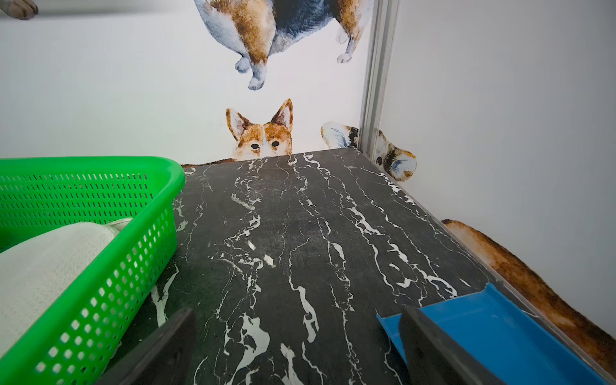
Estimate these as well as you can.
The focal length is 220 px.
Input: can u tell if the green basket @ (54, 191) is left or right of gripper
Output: left
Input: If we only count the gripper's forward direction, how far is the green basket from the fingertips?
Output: ~188 mm
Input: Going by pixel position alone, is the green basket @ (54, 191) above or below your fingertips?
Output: above
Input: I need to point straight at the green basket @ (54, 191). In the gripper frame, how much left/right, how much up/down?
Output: left: 321 mm and down: 33 mm
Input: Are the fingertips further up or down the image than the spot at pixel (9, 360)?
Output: up
